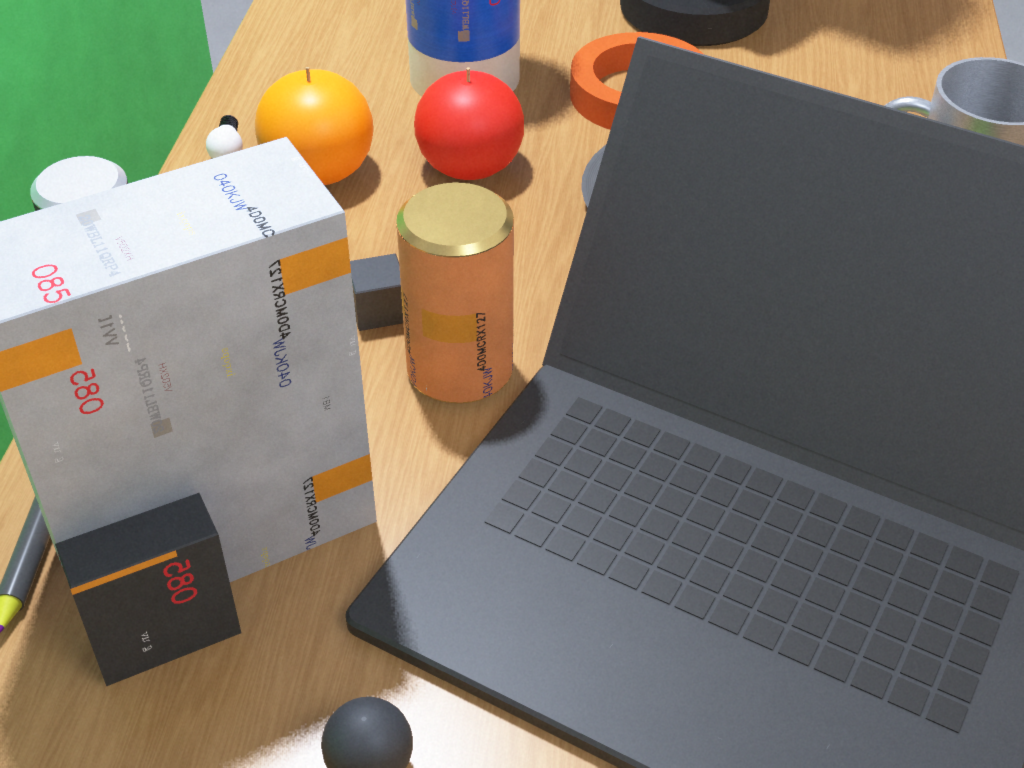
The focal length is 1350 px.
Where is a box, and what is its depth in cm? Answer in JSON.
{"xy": [151, 587], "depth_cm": 64.5}
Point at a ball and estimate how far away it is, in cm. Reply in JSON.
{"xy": [367, 736], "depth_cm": 61.1}
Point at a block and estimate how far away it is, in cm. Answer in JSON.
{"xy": [377, 291], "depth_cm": 84.8}
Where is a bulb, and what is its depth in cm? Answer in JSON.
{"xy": [224, 138], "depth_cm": 98.0}
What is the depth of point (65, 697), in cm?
67.3
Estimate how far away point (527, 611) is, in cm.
69.6
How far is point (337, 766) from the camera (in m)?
0.614
